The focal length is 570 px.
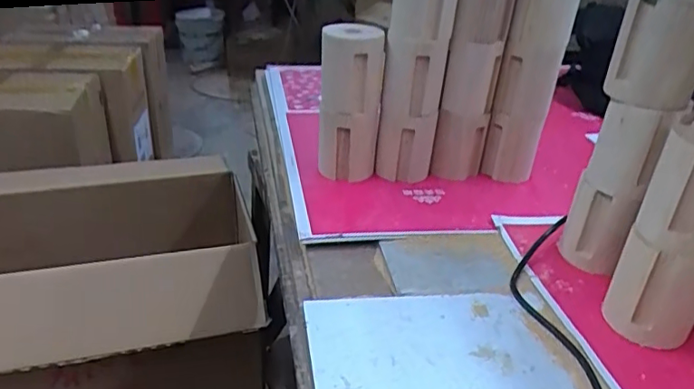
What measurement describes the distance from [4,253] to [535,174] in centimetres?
94.6

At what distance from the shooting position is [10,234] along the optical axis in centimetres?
102.9

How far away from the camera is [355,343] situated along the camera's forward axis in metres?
0.53

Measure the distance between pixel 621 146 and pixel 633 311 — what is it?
17.0 centimetres

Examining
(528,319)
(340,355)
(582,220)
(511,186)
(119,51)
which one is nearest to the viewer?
(340,355)

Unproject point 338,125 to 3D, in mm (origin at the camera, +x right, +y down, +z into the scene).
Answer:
(-12, -96, 789)

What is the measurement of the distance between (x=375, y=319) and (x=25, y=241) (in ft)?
2.62

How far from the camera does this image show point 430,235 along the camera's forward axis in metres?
0.70

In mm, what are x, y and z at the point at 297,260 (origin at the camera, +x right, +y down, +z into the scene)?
(-58, 77, 664)

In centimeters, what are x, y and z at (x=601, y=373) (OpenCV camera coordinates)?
(23.1, 16.3, 51.7)

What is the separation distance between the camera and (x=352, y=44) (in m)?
0.75

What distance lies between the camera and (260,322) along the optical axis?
0.85 meters

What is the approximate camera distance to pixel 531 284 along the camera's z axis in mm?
628

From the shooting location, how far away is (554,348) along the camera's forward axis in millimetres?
543

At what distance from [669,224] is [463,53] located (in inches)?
14.93

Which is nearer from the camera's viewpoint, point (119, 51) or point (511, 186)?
point (511, 186)

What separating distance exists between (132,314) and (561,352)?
0.60 meters

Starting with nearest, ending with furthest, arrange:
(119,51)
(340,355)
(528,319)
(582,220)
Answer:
1. (340,355)
2. (528,319)
3. (582,220)
4. (119,51)

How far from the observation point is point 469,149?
33.30 inches

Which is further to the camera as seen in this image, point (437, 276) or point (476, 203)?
point (476, 203)

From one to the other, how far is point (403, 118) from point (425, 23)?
13.2 centimetres

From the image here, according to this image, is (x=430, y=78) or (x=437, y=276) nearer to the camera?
(x=437, y=276)

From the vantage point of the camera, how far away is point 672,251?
1.702 ft
